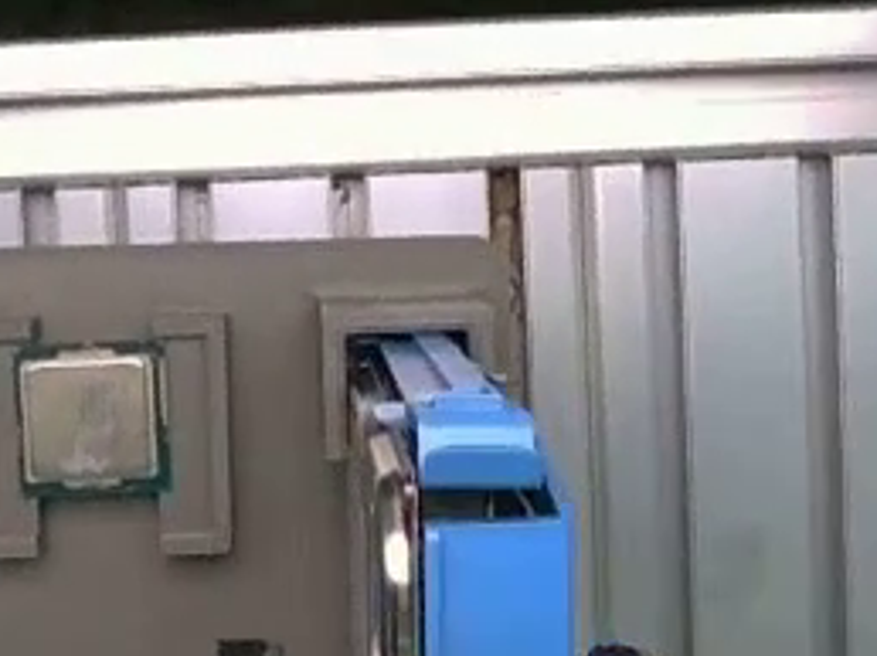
Q: Looking at the square silver processor chip located at x=93, y=440, how wide is it? [mm] Use a full sentence.
A: The estimated width of the square silver processor chip located at x=93, y=440 is 33 mm.
Q: Distance of the grey moulded parts tray located at x=18, y=480 from the lens? [mm] Use a full sentence.
A: The estimated depth of the grey moulded parts tray located at x=18, y=480 from the camera is 329 mm.
Q: Kindly provide the distance between the square silver processor chip located at x=93, y=440 and the grey moulded parts tray located at x=18, y=480. [mm] Use a full sentence.
A: The actual distance between the square silver processor chip located at x=93, y=440 and the grey moulded parts tray located at x=18, y=480 is close to 22 mm.
